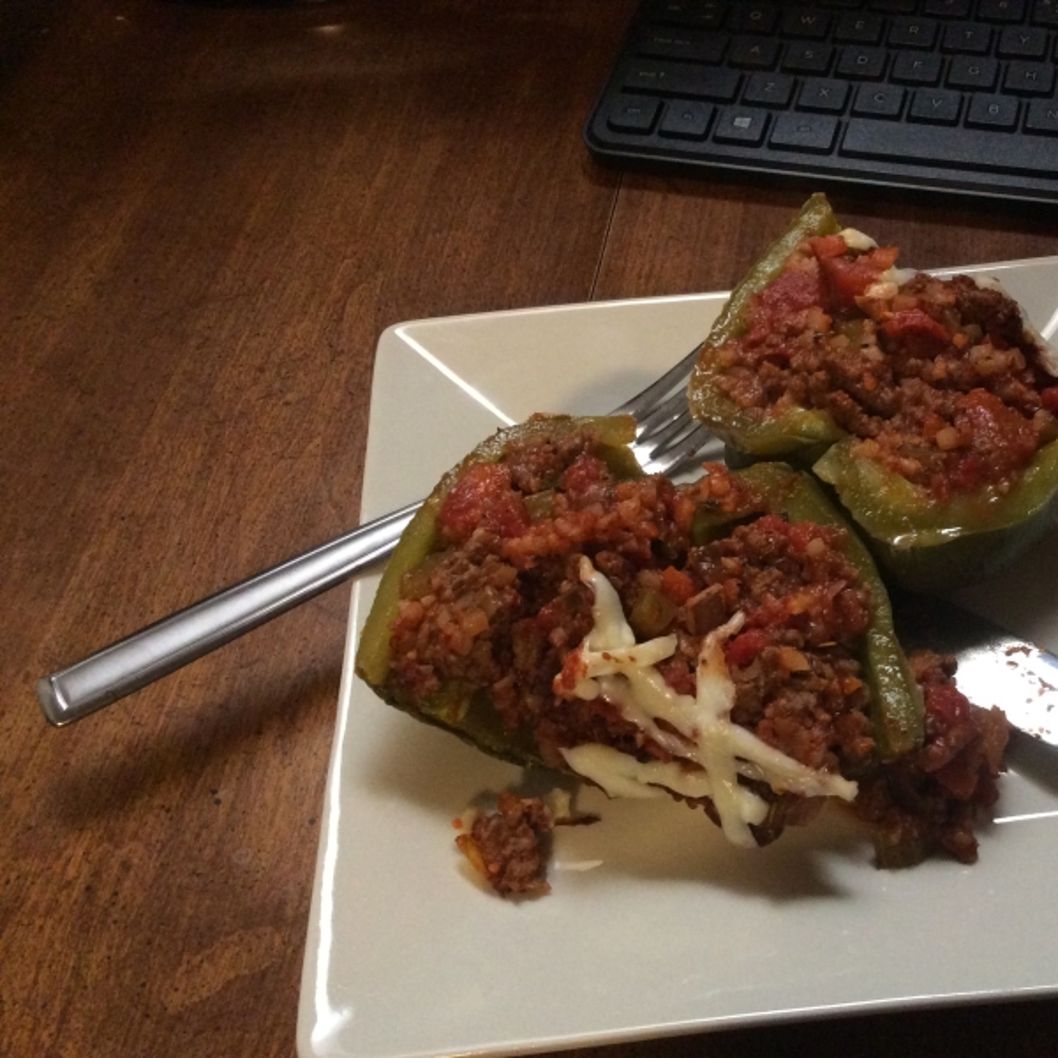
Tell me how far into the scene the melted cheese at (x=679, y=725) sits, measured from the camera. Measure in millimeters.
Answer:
roughly 336 millimeters
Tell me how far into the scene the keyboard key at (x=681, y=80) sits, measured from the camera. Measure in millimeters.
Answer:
roughly 531 millimeters
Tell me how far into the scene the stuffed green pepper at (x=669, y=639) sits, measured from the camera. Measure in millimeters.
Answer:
roughly 341 millimeters
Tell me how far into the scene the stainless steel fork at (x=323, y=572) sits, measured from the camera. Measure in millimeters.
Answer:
roughly 396 millimeters
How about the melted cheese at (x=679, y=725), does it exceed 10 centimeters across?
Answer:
no
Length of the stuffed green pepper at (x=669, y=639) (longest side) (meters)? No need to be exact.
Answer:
roughly 0.13 meters
